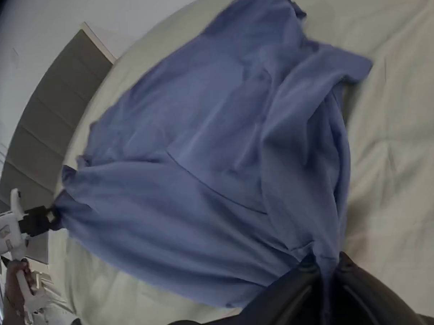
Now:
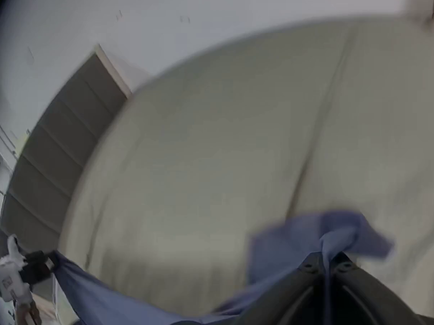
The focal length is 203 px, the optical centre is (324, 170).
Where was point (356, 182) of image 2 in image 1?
hidden
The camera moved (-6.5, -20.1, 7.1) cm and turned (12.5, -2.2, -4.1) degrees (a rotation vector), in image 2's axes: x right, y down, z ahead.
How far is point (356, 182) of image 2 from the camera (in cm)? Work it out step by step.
Match in image 1: hidden, so can't triangulate
Depth ≈ 25.1 cm
